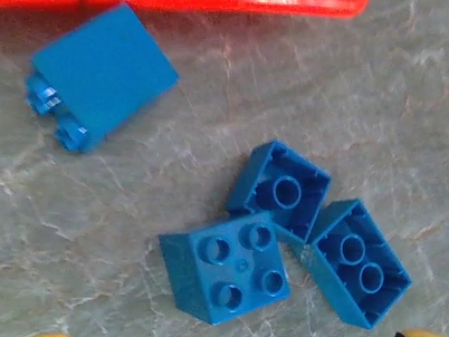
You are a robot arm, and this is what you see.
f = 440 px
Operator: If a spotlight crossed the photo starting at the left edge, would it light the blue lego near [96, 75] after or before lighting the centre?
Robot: Before.
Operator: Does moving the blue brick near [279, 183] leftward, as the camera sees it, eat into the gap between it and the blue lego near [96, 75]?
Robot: Yes.
